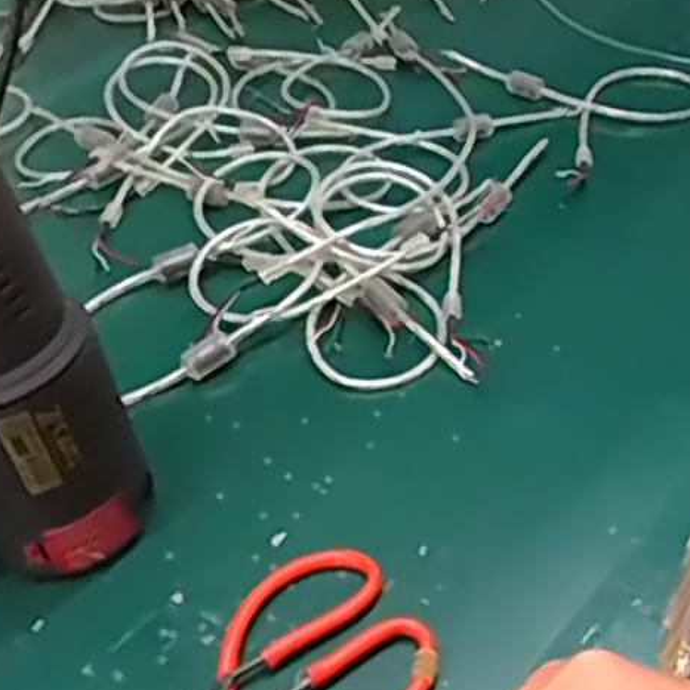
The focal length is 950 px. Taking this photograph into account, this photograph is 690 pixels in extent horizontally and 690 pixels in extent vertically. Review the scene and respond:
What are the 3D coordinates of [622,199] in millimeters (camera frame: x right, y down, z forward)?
(179, -94, 596)

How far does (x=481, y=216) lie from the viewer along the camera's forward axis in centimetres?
56.5

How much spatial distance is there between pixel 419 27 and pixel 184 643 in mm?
591

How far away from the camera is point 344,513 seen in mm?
425

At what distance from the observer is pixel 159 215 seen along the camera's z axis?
604mm

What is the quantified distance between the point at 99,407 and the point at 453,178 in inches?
11.44

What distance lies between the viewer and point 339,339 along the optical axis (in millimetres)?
500

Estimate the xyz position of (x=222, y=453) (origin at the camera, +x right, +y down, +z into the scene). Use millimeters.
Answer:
(-57, 51, 463)

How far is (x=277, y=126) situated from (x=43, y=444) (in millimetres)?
338

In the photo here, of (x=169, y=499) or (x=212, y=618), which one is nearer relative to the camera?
(x=212, y=618)

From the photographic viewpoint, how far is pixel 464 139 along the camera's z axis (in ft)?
2.034

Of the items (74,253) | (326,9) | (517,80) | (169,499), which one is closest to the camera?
(169,499)

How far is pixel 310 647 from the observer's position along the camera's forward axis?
0.378m

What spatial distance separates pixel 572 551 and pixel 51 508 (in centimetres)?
21.3

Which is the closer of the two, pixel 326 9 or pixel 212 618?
pixel 212 618

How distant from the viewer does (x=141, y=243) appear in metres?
0.582

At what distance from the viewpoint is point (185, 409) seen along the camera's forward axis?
0.493 meters

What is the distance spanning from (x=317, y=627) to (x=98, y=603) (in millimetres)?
95

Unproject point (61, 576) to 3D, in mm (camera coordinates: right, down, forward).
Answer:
(-118, 97, 419)

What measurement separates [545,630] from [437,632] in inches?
1.69

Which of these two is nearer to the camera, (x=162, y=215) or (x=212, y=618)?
(x=212, y=618)

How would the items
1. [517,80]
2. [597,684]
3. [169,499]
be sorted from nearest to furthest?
1. [597,684]
2. [169,499]
3. [517,80]

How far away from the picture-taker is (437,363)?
48.2 cm
